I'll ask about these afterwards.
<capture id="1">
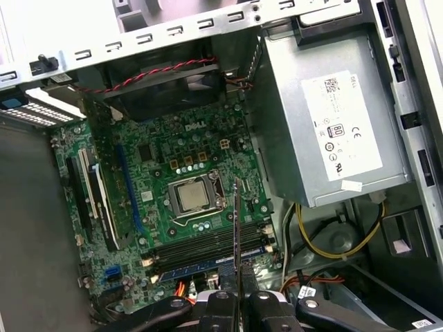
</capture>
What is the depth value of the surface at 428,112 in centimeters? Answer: 19.1 cm.
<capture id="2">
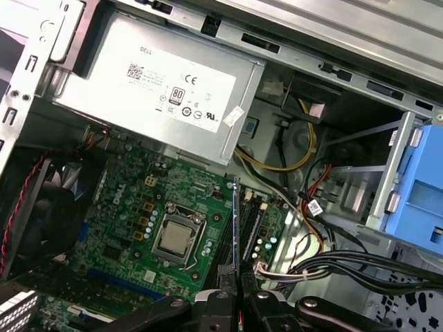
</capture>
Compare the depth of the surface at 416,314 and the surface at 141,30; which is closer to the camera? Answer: The surface at 141,30.
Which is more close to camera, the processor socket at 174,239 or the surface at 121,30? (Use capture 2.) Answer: The surface at 121,30.
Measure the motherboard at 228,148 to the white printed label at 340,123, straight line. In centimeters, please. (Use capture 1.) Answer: 16.2 cm.
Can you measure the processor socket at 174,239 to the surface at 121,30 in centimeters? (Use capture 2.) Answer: 22.6 cm.
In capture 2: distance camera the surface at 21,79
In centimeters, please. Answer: 18.0 cm.
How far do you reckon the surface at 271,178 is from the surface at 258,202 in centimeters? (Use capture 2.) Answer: 3.6 cm.
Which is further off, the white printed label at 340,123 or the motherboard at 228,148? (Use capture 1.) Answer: The motherboard.
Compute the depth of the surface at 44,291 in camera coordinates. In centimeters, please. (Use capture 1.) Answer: 27.2 cm.
